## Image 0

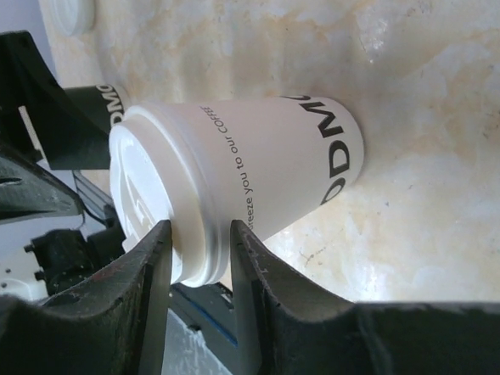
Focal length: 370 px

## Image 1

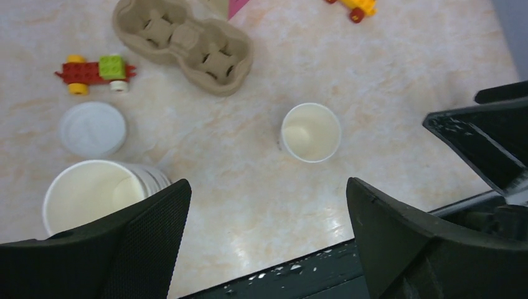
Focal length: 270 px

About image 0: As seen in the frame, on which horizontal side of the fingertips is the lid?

left

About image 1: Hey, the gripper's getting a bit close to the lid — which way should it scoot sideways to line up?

left

